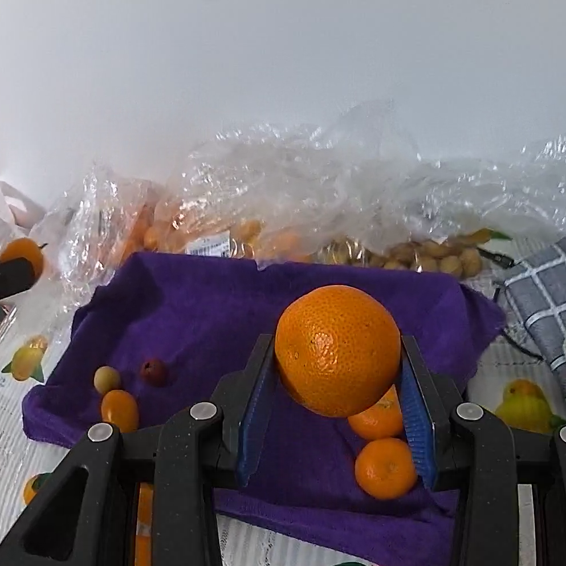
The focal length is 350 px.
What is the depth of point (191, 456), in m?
0.060
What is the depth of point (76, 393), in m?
0.227
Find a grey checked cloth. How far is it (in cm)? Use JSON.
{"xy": [546, 288], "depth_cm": 26.0}
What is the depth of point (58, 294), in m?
0.344
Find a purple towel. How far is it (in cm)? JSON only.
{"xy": [198, 313], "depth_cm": 31.3}
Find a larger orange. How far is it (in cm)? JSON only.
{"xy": [337, 339], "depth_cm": 10.0}
